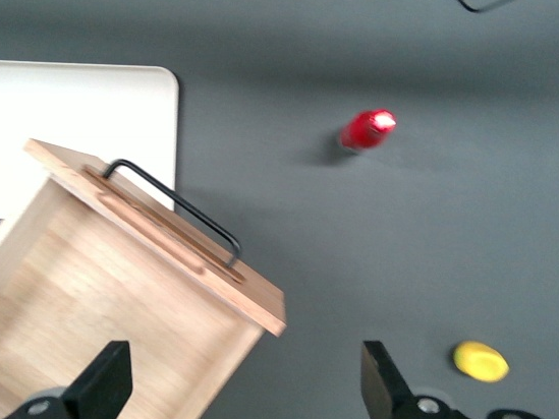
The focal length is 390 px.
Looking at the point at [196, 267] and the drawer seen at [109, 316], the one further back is the drawer seen at [109, 316].
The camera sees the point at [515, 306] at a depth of 68.5 cm.
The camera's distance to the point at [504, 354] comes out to 69.0 cm.
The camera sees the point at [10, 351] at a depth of 46.2 cm.
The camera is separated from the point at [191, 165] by 66.0 cm.
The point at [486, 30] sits 65.6 cm from the camera.
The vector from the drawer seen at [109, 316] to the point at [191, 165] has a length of 28.9 cm.
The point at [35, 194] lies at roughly 41.3 cm from the camera.
